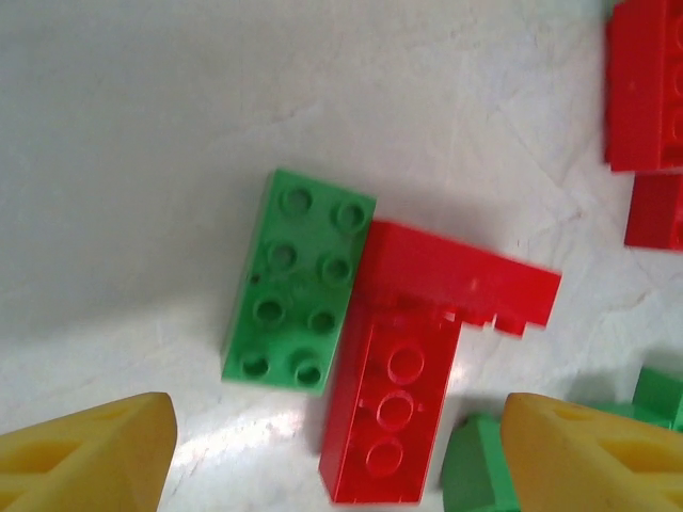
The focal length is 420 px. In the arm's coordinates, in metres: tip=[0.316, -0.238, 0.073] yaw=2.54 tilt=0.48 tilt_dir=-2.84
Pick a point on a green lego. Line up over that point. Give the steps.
Green lego: at (657, 394)
Going straight down, the gripper lands at: (304, 368)
Gap right in the picture: about 0.163 m
Gap up in the picture: about -0.035 m
Picture right, in the arm's axes = (cos(yaw), sin(yaw)) = (cos(2.54), sin(2.54)) = (-0.824, 0.566)
Picture up, in the arm's axes = (-sin(yaw), cos(yaw)) = (-0.566, -0.824)
Move = gap right * picture right + gap up * picture up = 0.163 * (-0.824, 0.566) + (-0.035) * (-0.566, -0.824) = (-0.115, 0.121) m
Target = tip + move = (0.316, -0.238) + (-0.115, 0.121) = (0.201, -0.117) m
Length of the move = sqrt((-0.115)^2 + 0.121^2) = 0.167 m
Already lined up (within 0.02 m)? 0.167 >= 0.02, so no
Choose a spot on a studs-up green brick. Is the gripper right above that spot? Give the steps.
Studs-up green brick: at (314, 223)
Going straight down, the gripper lands at: (304, 368)
Gap right in the picture: about 0.004 m
Gap up in the picture: about 0.042 m
Picture right, in the arm's axes = (cos(yaw), sin(yaw)) = (cos(2.54), sin(2.54)) = (-0.824, 0.566)
Picture up, in the arm's axes = (-sin(yaw), cos(yaw)) = (-0.566, -0.824)
Move = gap right * picture right + gap up * picture up = 0.004 * (-0.824, 0.566) + 0.042 * (-0.566, -0.824) = (-0.027, -0.032) m
Target = tip + move = (0.316, -0.238) + (-0.027, -0.032) = (0.289, -0.270) m
Length of the move = sqrt((-0.027)^2 + (-0.032)^2) = 0.042 m
Lined up (within 0.02 m)? 0.042 >= 0.02, so no
